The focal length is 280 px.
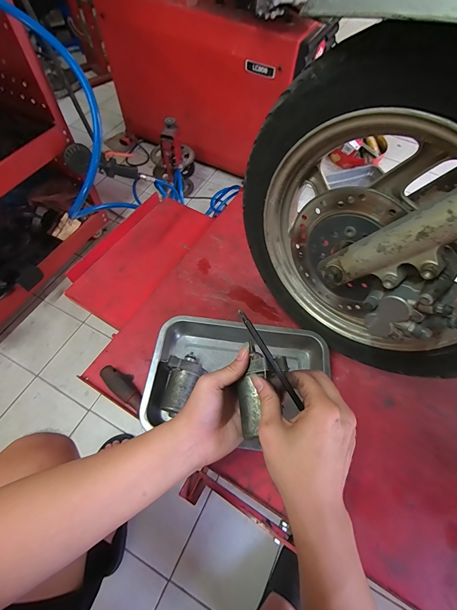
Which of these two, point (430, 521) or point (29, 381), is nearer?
point (430, 521)

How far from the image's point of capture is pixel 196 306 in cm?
59.6

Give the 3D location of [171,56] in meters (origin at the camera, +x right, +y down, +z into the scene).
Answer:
(-0.197, -0.854, 0.969)

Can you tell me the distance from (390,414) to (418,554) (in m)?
0.19

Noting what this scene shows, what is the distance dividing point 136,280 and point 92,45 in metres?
1.78

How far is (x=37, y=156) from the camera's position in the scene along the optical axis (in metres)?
0.71

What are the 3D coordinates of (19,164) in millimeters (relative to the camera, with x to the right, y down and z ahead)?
(-513, -345, 693)

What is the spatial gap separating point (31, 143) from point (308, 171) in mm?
724

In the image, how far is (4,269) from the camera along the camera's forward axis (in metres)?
0.87

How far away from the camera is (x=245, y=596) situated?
24.17 inches

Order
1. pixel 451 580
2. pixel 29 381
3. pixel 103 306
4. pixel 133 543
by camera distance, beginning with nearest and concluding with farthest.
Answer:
pixel 451 580 → pixel 103 306 → pixel 133 543 → pixel 29 381

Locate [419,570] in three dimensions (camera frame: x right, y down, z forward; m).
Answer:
(0.270, 0.376, 0.400)

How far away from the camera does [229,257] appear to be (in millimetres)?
650

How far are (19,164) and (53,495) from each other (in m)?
0.77

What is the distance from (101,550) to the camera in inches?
15.00

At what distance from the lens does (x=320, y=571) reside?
0.22 metres

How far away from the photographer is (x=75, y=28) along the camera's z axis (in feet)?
5.08

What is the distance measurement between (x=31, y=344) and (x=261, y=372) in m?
0.85

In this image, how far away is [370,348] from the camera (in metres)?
0.46

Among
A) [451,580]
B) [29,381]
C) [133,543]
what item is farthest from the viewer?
[29,381]

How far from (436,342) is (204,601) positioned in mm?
720

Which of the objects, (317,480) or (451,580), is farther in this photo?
(451,580)

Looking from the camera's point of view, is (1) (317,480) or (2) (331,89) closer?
(1) (317,480)
